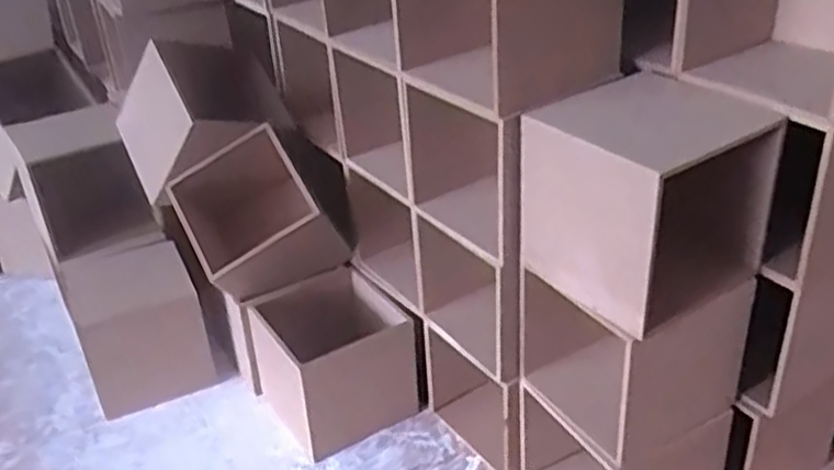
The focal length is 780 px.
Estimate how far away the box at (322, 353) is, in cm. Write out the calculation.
Opposite edges: (302, 281), (371, 434)
Real size ≈ 15.5 cm
Size in the image = sqrt((371 - 302)^2 + (434 - 281)^2) = 168 px
Depth = focal length * real size / size in the image = 780 * 15.5 / 168 = 72.0 cm
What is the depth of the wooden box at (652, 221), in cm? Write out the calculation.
Opposite edges: (638, 73), (638, 338)
Real size ≈ 16.3 cm
Size in the image = 338 - 73 = 265 px
Depth = focal length * real size / size in the image = 780 * 16.3 / 265 = 48.0 cm
